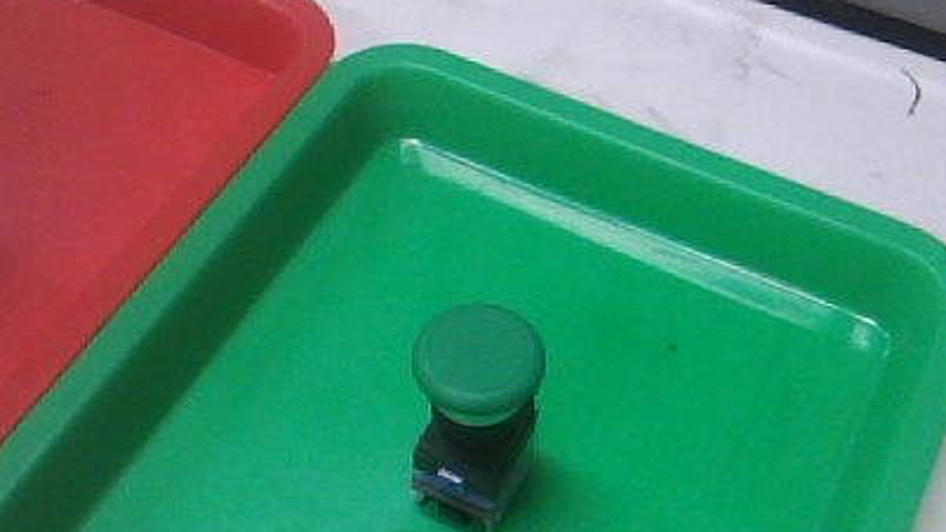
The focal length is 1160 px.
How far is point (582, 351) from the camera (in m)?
0.418
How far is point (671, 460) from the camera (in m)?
0.396
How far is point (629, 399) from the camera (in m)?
0.408
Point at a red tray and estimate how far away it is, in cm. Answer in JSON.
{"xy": [74, 74], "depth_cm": 48.1}
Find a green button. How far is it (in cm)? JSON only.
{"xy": [476, 361], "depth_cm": 32.5}
